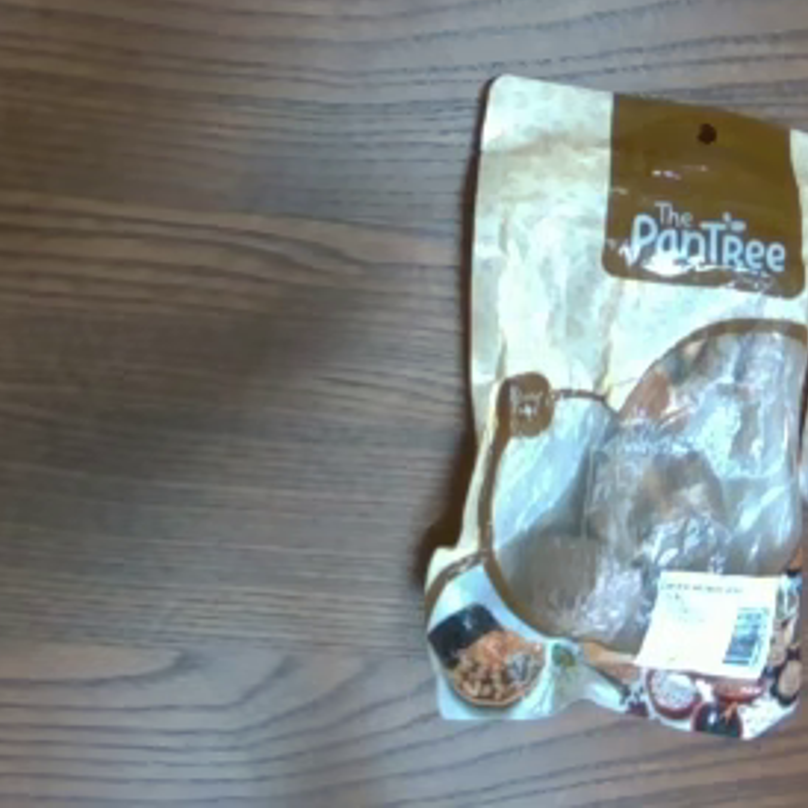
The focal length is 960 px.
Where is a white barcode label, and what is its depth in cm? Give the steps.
Position in the image: (712, 620)
Opposite edges: (702, 674), (714, 577)
Size in the image = √((714 - 702)² + (674 - 577)²) = 98 px
Physical size ≈ 3.5 cm
Distance from the camera = focal length · physical size / size in the image = 960 · 3.5 / 98 = 34.3 cm
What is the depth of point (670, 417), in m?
0.333
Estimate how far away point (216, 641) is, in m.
0.350
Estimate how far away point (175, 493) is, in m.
0.341
